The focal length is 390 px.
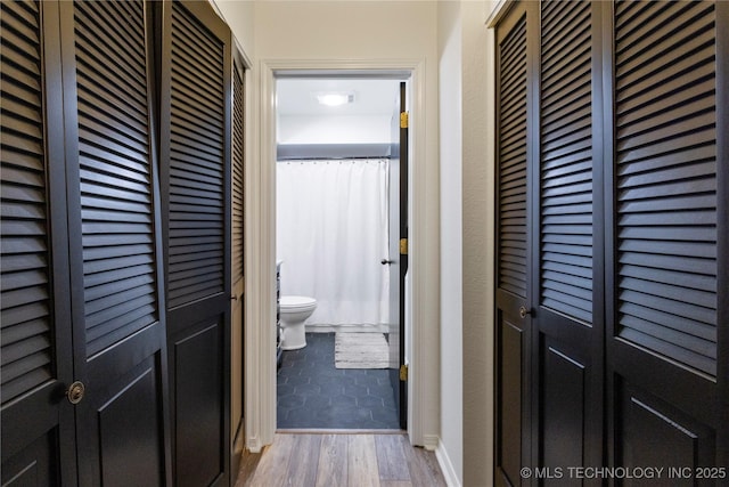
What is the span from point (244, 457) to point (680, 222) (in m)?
2.11

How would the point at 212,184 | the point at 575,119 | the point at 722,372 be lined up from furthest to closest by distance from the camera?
the point at 212,184 → the point at 575,119 → the point at 722,372

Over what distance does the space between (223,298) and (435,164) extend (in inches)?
48.6

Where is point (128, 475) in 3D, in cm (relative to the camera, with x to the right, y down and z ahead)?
(-55, 54, 92)

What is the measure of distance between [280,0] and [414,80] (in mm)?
820

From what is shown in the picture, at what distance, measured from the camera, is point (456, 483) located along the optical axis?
171 cm

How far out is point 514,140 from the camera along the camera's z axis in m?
1.44

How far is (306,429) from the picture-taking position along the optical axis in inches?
90.6

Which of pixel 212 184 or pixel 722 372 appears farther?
pixel 212 184

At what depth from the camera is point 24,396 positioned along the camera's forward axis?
2.03 ft

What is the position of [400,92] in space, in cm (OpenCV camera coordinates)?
(22, -91, 236)

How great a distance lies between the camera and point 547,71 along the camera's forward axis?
3.87 feet

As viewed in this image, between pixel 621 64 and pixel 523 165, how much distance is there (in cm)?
53

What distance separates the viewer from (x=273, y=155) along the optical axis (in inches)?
83.1

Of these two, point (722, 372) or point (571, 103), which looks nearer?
point (722, 372)

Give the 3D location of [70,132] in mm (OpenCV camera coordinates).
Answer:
(-547, -205, 728)

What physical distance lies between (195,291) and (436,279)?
121 centimetres

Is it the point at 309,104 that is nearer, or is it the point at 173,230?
the point at 173,230

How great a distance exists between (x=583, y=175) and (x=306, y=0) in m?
1.78

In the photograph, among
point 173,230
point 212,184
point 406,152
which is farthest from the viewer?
point 406,152

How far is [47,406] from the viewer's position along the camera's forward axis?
0.67 meters

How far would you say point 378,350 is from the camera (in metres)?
3.75

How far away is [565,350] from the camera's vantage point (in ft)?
3.61
